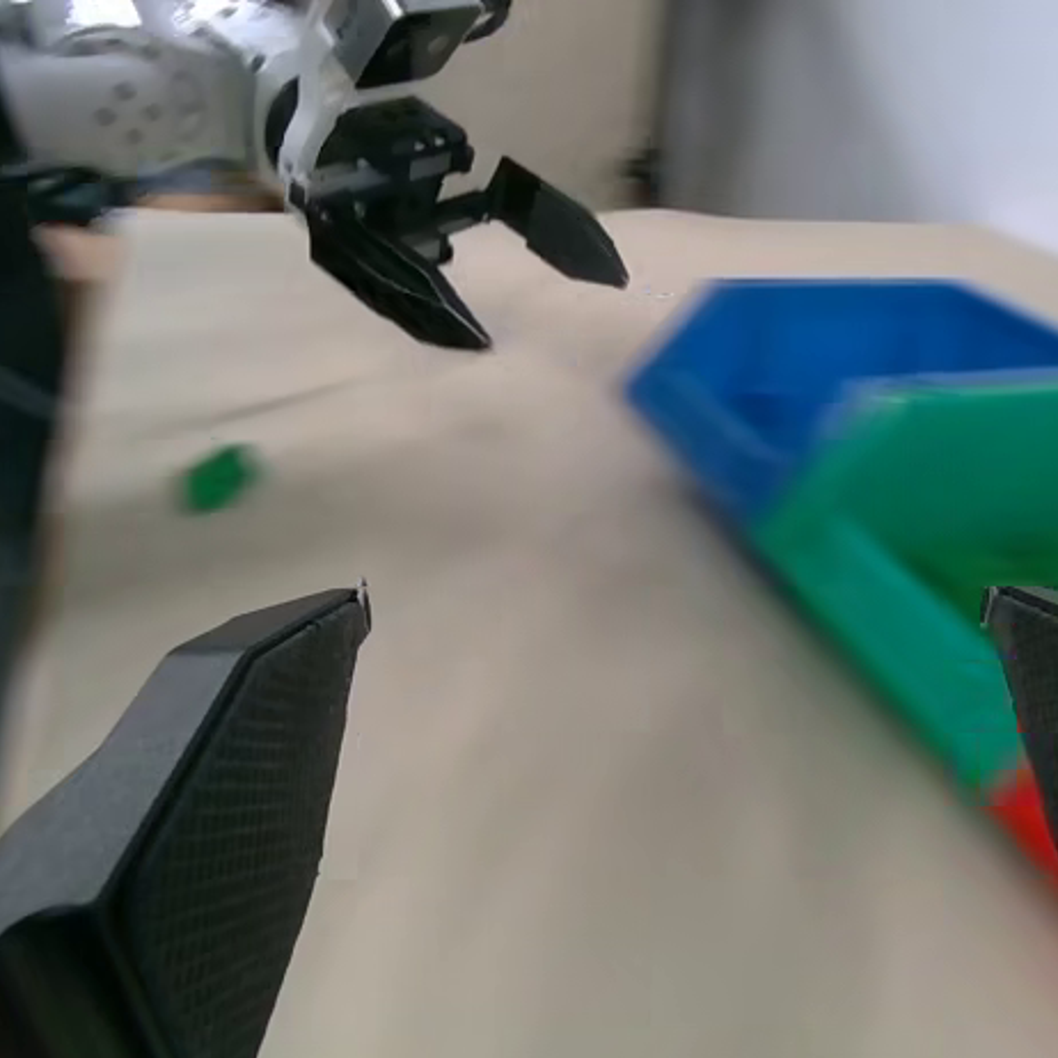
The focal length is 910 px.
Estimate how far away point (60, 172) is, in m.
0.319
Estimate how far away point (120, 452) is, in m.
0.348
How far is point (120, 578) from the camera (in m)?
0.286
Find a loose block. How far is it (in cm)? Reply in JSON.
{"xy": [216, 479], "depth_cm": 32.6}
